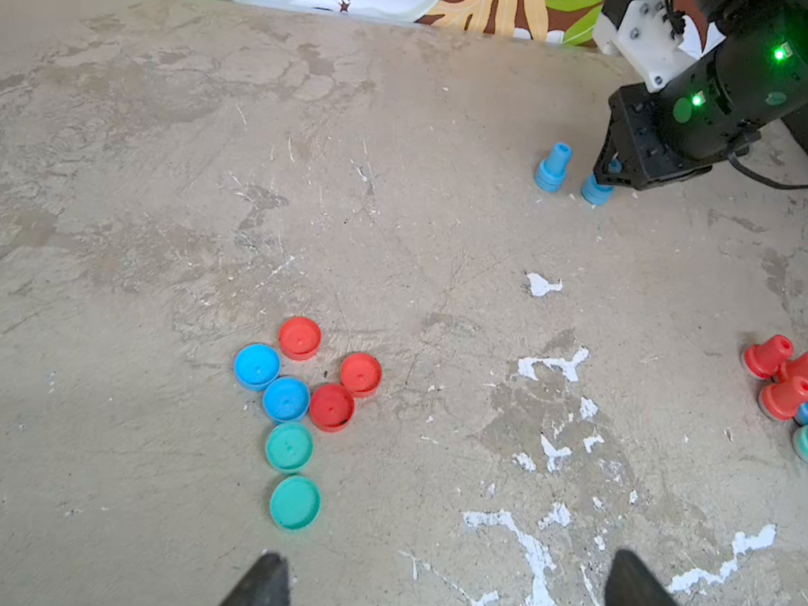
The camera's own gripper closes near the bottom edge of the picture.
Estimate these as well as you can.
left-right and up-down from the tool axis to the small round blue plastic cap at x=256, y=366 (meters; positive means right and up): (-0.12, -0.10)
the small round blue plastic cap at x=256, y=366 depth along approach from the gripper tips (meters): 0.20
